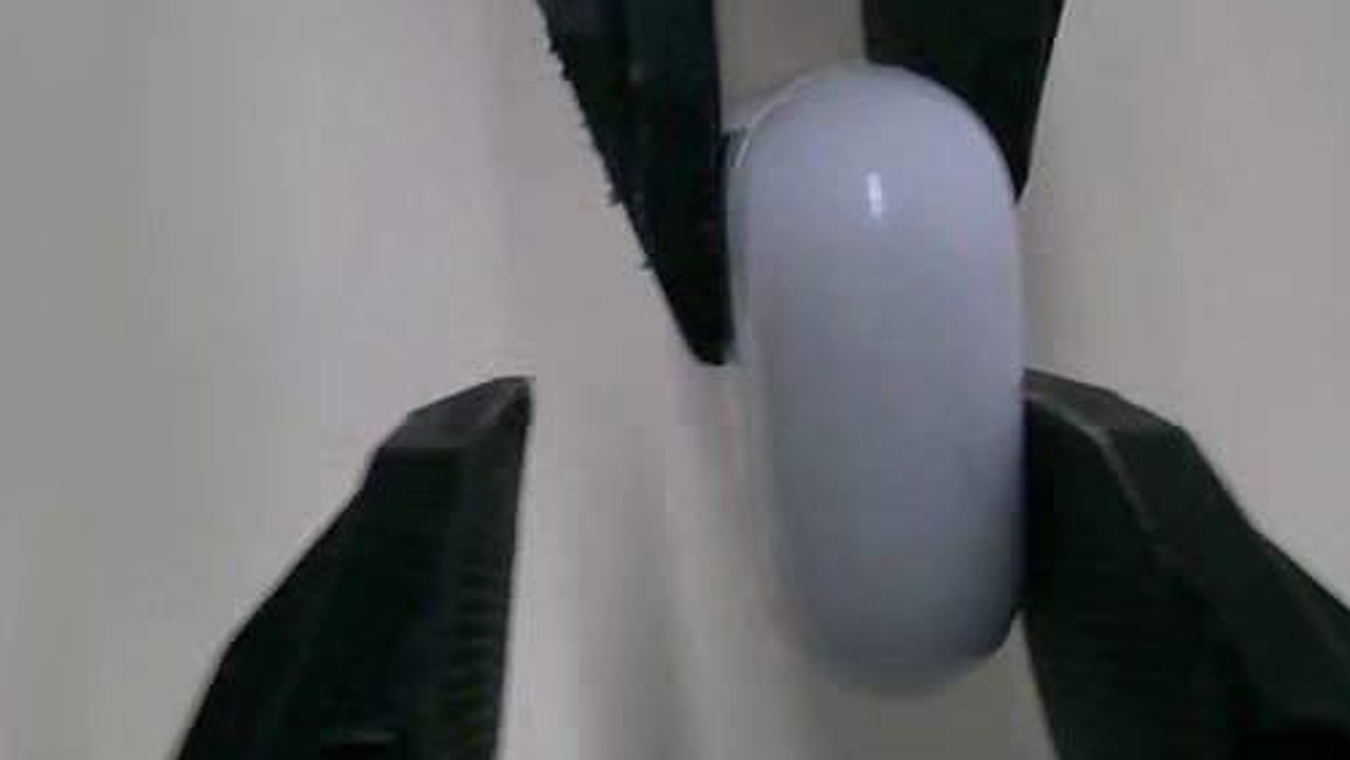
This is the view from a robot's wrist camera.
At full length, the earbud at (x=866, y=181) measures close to 5.0 cm.
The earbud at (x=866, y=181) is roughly 2.1 cm across.
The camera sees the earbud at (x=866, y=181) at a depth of 7.7 cm.
